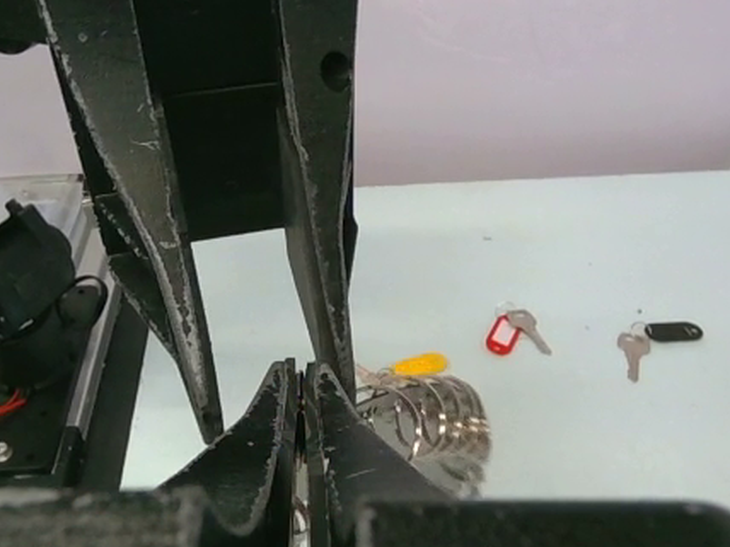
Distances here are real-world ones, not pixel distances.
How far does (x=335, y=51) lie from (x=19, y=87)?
2.190 ft

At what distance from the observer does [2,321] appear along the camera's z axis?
440mm

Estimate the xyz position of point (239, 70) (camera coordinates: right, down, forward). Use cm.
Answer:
(-3.3, -5.3, 17.4)

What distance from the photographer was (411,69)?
73.4 centimetres

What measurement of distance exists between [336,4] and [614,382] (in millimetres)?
469

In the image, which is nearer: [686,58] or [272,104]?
[272,104]

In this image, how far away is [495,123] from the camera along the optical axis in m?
0.788

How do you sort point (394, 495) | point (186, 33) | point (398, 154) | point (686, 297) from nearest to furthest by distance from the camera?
1. point (394, 495)
2. point (186, 33)
3. point (686, 297)
4. point (398, 154)

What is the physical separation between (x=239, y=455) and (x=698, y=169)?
894 millimetres

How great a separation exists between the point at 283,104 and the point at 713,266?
613mm

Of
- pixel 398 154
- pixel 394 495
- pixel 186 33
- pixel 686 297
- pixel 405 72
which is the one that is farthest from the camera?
pixel 398 154

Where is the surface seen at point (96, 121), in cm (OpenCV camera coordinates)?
(-6.0, -3.4, 14.5)

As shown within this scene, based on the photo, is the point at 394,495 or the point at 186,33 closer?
the point at 394,495

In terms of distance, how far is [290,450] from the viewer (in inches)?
3.73

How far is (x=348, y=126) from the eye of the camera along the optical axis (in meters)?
0.165

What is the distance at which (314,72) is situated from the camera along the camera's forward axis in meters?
0.159

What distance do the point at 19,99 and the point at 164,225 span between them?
0.674 meters

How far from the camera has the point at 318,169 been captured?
0.530ft

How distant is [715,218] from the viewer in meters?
0.725

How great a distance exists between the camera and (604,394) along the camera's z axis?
54.1 centimetres

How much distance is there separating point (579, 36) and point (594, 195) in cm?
16.8

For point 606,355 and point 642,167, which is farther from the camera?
point 642,167

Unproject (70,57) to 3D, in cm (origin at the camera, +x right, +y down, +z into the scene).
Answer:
(-6.4, -4.7, 14.1)
